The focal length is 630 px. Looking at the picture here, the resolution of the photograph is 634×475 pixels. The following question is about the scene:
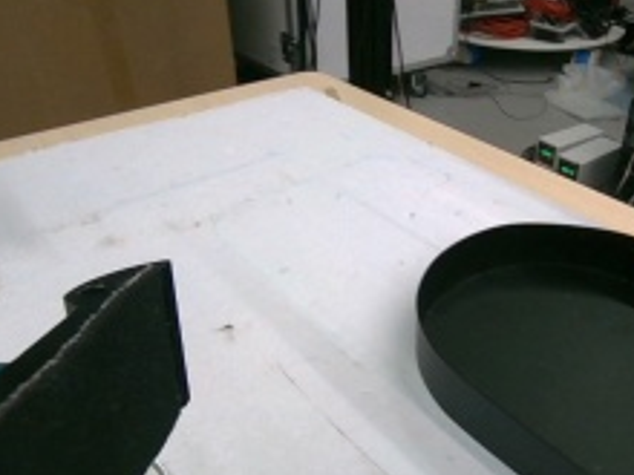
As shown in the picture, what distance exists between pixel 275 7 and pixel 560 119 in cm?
111.1

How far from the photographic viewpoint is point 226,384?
304 mm

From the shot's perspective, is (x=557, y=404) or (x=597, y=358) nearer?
(x=557, y=404)

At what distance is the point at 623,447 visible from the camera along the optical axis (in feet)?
0.814

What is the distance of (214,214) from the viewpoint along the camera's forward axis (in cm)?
44.6

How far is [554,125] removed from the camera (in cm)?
222.5

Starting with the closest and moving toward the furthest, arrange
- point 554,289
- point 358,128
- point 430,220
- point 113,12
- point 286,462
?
point 286,462 < point 554,289 < point 430,220 < point 358,128 < point 113,12

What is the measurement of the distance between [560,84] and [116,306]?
2716 mm

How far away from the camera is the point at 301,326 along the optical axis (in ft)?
1.104

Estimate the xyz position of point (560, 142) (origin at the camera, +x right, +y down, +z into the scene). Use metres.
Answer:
(0.689, -0.271, 1.702)

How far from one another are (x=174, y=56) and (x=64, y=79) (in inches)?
12.11

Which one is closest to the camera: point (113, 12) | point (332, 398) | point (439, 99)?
point (332, 398)

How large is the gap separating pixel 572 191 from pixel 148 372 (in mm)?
466

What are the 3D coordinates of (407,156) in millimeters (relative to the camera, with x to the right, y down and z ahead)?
(75, -65, 507)

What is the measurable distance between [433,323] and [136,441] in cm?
26.1

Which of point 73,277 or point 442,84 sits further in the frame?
point 442,84

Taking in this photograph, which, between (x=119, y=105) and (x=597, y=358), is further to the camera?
(x=119, y=105)

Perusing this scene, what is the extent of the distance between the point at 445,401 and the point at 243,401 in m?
0.093

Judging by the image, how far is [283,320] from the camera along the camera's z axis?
1.123 ft

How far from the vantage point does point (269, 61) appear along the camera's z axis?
7.773 feet

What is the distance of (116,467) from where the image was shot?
0.074 m

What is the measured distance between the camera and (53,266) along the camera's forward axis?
40.3 centimetres

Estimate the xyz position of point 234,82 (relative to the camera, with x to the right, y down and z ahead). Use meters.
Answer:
(-0.253, -0.497, 2.084)
